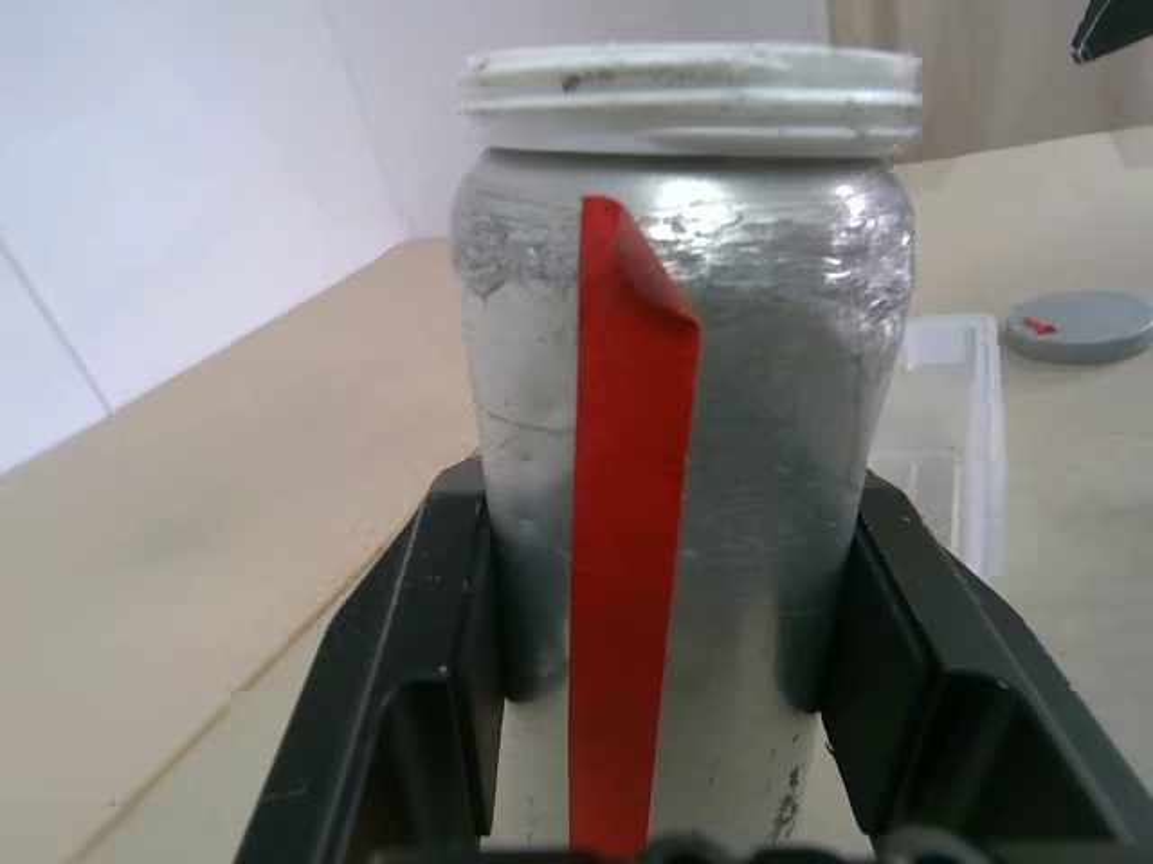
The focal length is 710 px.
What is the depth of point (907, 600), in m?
0.06
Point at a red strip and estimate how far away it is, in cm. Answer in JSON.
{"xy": [606, 670], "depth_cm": 6.6}
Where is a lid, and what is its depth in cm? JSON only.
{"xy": [786, 99], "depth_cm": 5.5}
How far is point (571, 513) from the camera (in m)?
0.07
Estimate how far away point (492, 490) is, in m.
0.07
